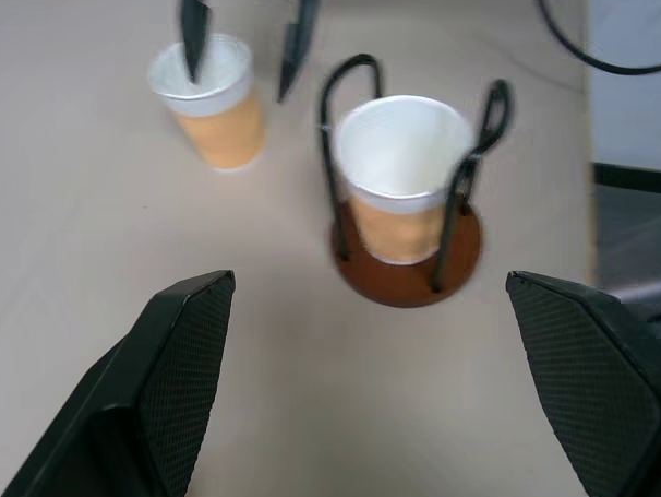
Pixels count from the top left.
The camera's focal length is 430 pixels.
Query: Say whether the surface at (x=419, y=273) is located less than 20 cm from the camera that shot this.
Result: No.
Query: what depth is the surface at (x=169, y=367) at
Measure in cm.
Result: I'd say 6.6 cm.
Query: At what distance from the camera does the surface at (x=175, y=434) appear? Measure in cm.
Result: I'd estimate 6.8 cm.
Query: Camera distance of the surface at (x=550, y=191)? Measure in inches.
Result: Approximately 12.2 in.
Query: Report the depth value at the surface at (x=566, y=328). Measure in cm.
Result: Depth: 7.9 cm.
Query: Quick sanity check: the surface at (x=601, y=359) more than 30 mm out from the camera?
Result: Yes.
